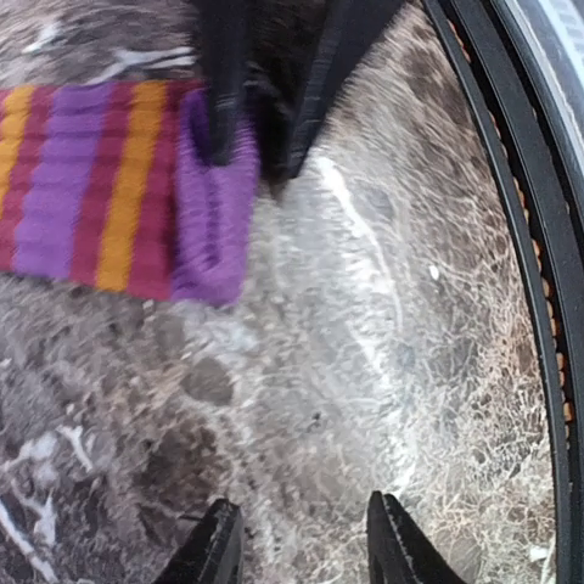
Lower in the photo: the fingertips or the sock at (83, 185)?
The fingertips.
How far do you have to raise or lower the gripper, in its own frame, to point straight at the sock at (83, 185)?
Up by 7.0 centimeters.
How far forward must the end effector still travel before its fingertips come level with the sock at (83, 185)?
Approx. 6.1 centimeters.
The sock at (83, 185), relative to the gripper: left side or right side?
Left.
